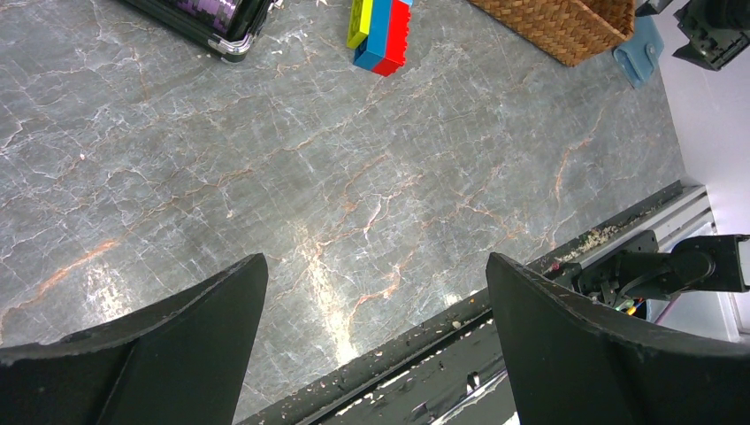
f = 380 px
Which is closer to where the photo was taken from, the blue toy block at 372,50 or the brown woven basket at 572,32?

blue toy block

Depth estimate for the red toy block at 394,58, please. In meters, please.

0.359

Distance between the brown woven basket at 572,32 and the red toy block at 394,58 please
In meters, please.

0.249

